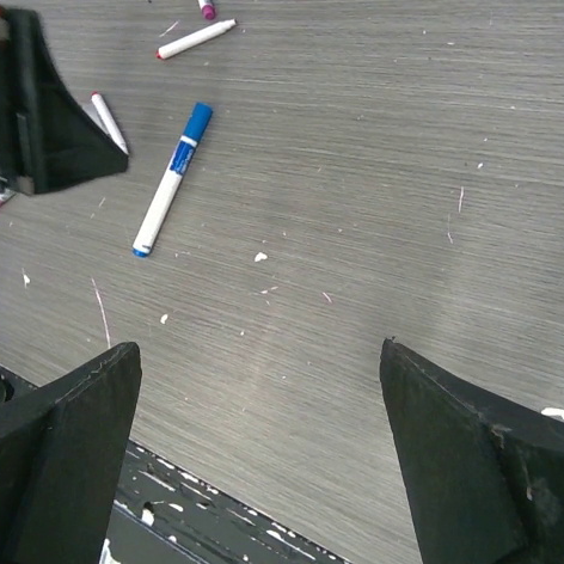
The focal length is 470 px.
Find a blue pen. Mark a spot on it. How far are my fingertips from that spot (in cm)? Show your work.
Where the fingertips would meet: at (255, 348), depth ~ 14.9 cm
Blue pen: at (201, 114), depth ~ 39.8 cm
Forward = object depth - fingertip depth = 39.8 - 14.9 = 24.9 cm
Right of the fingertips ~ -5.0 cm
Down from the fingertips ~ -16.9 cm
Total distance = sqrt(forward**2 + right**2 + down**2) = sqrt(24.9**2 + (-5.0)**2 + (-16.9)**2) = 30.5 cm
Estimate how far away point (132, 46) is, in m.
0.455
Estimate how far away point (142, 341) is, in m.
0.425
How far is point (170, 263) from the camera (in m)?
0.417
